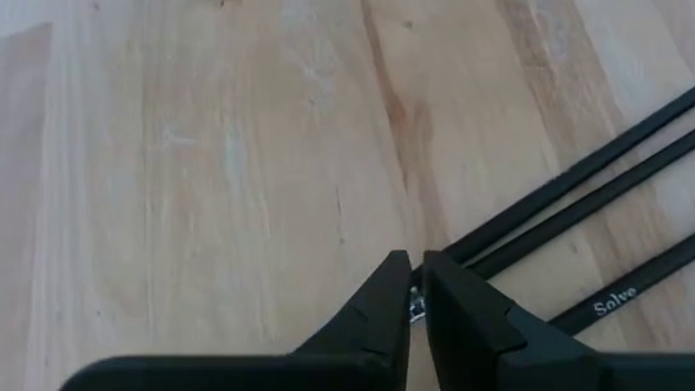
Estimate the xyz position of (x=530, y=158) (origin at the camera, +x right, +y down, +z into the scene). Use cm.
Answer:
(5.6, -1.1, 12.4)

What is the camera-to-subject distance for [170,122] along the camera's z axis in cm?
16.3

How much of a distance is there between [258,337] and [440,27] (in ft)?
0.396

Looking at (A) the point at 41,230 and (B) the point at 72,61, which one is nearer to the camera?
(A) the point at 41,230

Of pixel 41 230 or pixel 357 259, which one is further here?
pixel 41 230

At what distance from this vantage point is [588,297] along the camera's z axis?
11.0cm

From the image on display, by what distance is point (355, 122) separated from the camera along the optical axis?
0.143m

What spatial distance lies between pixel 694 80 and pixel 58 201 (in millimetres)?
224

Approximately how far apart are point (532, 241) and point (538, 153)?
2.8 centimetres

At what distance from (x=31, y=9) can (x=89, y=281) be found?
0.141 meters

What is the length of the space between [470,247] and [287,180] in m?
0.064

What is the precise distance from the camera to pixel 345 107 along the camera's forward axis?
146 mm

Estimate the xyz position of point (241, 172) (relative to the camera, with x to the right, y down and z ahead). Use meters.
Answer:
(-0.037, -0.008, 0.149)

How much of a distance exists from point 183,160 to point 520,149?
11.8 centimetres

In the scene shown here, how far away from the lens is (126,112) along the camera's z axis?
170mm

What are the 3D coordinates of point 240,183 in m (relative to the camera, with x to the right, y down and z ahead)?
(-0.037, -0.004, 0.148)

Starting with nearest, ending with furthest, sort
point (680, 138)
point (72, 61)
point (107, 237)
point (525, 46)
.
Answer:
point (680, 138), point (525, 46), point (107, 237), point (72, 61)

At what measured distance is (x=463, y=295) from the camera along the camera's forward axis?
3.01 inches

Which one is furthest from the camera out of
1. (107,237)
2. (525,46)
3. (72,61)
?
(72,61)

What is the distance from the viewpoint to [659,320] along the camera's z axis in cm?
10.4

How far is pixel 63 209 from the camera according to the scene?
0.538 ft

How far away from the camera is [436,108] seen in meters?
0.137

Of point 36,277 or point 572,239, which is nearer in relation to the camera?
point 572,239
